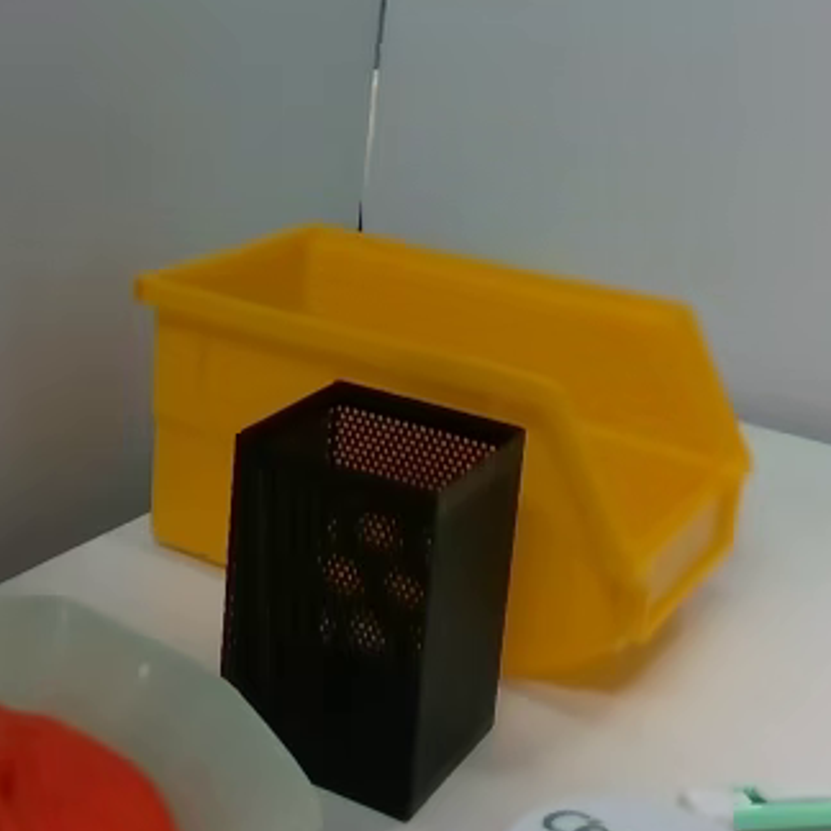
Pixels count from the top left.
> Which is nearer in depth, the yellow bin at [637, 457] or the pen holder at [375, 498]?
The pen holder.
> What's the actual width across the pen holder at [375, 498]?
9.4 centimeters.
